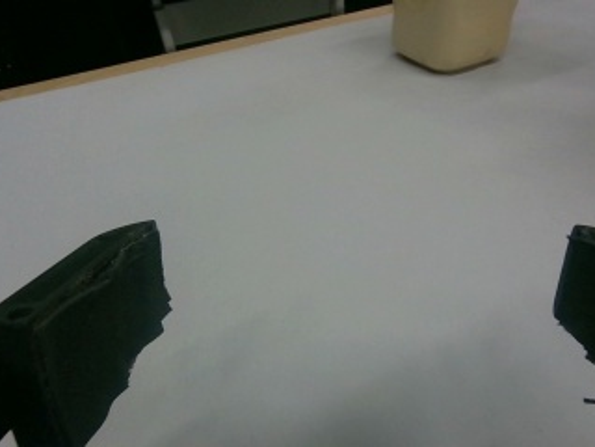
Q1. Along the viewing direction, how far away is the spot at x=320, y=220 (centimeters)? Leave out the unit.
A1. 21.6

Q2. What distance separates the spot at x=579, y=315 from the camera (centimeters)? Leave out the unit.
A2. 8.0

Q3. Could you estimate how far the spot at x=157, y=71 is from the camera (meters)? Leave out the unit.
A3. 0.403

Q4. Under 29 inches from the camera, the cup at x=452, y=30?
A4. Yes

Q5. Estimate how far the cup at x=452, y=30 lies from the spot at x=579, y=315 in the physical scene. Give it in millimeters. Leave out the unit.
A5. 293

